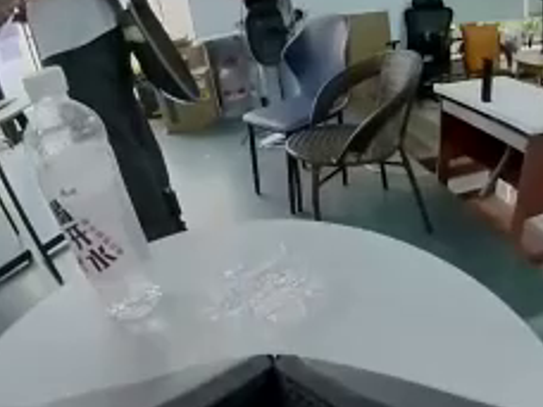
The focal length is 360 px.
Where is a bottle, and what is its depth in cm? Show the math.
Position in the image: (91, 208)
Edge pixels: (52, 209), (122, 183)
Span in pixels = sqrt((122 - 52)**2 + (209 - 183)**2) = 75 px
Actual span ~ 5.8 cm
Distance = focal length * actual span / span in pixels = 360 * 5.8 / 75 = 27.8 cm
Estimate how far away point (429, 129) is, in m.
2.72
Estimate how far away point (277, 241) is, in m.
0.40
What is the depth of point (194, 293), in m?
0.35
